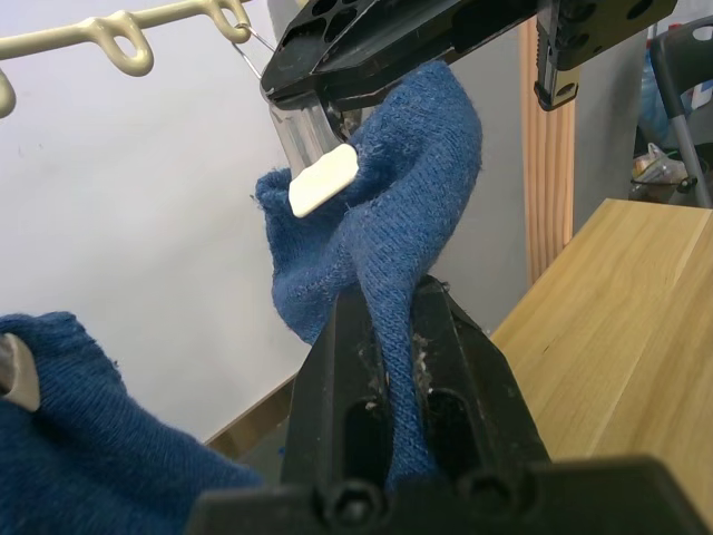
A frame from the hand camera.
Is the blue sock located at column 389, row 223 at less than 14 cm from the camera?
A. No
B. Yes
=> B
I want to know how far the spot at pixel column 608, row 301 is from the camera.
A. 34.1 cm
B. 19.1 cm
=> A
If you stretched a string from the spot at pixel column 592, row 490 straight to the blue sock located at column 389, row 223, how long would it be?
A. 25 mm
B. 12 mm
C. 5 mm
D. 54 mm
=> D
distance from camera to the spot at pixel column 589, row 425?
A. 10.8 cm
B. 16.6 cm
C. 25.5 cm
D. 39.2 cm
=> C
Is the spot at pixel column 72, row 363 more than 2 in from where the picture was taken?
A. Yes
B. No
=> A
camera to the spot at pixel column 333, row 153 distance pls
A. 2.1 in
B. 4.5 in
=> B
